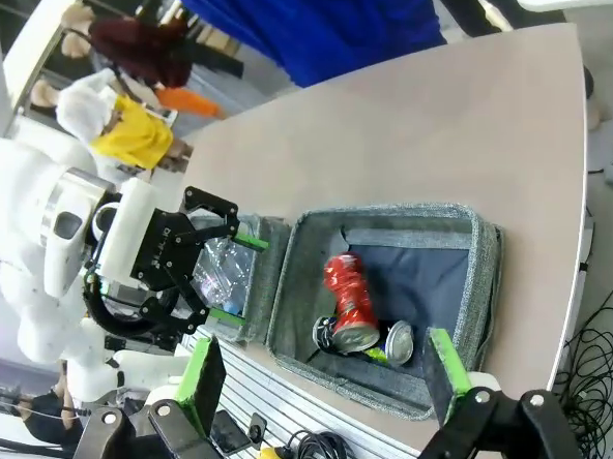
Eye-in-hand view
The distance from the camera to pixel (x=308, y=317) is 56.1 cm.
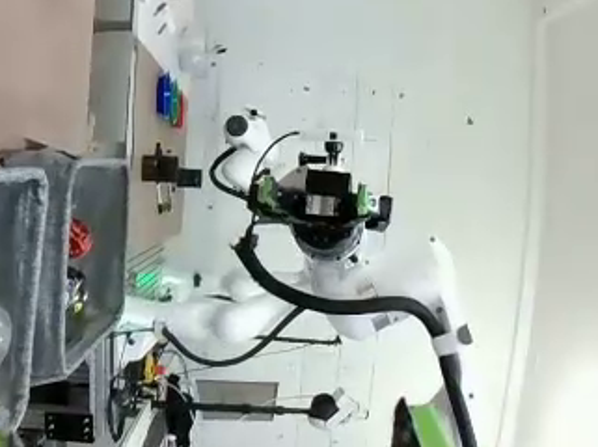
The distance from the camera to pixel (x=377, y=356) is 368.6 cm.
